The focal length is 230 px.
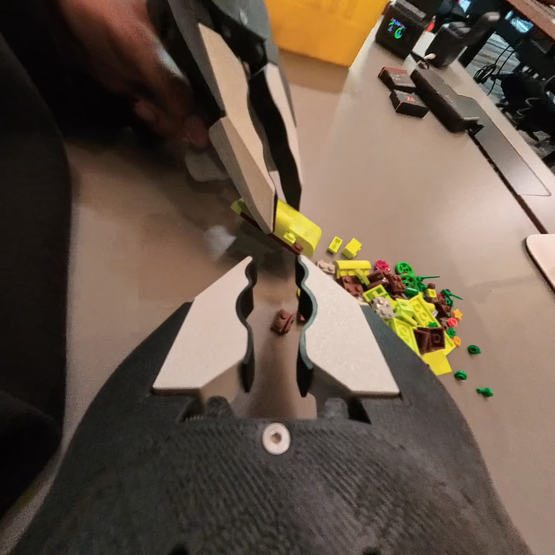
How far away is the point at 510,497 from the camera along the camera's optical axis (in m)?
0.162

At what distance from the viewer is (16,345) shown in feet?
0.348

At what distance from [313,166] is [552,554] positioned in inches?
13.67

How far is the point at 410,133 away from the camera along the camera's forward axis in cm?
33.9

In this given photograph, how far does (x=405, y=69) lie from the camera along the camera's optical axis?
44.2 centimetres

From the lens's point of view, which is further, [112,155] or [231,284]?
[112,155]

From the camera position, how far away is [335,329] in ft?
0.269

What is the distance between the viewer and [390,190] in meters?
0.271

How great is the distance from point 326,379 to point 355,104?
39.2 cm

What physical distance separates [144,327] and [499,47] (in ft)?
18.396

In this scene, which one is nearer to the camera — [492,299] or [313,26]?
[492,299]

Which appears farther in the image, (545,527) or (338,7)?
(338,7)

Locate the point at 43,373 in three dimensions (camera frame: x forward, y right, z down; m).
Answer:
(0.111, -0.111, 0.046)

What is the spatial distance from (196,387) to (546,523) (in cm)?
26.9

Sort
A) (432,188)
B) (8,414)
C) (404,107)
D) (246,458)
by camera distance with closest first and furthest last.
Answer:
(246,458) < (8,414) < (432,188) < (404,107)

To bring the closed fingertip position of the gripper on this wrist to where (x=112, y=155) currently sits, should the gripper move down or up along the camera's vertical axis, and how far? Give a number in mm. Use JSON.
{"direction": "up", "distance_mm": 82}

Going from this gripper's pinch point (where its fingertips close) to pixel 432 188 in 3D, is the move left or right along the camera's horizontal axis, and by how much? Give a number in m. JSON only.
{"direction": "right", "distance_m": 0.197}

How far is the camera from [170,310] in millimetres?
150

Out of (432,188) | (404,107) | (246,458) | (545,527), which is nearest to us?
(246,458)

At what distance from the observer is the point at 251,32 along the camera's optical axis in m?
0.136

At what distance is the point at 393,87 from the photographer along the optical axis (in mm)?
373

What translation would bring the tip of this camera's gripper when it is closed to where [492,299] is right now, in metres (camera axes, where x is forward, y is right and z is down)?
(0.088, 0.222, 0.037)

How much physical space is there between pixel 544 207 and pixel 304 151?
40.1cm

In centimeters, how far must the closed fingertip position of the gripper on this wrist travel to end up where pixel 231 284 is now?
5.6

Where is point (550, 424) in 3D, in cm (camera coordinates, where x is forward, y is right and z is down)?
(19.6, 23.0, 12.4)

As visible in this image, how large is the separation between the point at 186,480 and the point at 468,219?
0.371m

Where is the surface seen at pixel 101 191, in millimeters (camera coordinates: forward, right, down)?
(170, -129, -63)
